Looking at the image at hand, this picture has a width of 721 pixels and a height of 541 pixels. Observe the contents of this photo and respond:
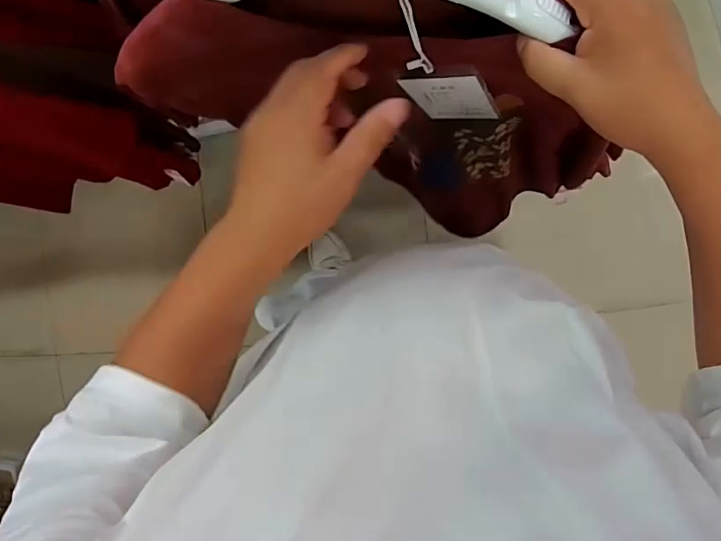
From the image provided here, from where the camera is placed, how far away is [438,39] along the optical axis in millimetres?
327

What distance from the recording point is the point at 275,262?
33.0 centimetres

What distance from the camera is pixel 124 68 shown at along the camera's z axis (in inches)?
14.35

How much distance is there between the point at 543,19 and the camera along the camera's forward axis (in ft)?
0.842

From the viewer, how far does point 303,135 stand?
303 millimetres

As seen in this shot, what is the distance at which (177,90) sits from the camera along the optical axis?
15.54 inches

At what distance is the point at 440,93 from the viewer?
40.4cm

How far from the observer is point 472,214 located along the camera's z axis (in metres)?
0.726

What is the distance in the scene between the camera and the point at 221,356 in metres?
0.346
